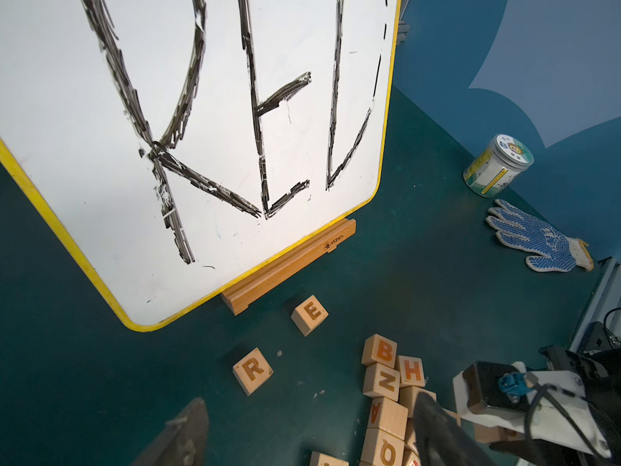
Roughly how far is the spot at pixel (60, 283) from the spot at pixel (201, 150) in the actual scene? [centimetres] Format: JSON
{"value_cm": 22.4}
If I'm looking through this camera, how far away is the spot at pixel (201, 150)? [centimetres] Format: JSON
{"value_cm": 19.8}
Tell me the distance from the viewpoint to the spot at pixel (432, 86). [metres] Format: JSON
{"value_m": 0.619}
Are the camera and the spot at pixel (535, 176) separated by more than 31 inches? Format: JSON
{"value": false}
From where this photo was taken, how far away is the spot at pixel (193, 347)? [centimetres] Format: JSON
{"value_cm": 27.1}
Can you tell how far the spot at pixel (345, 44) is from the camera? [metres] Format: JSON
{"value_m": 0.248}
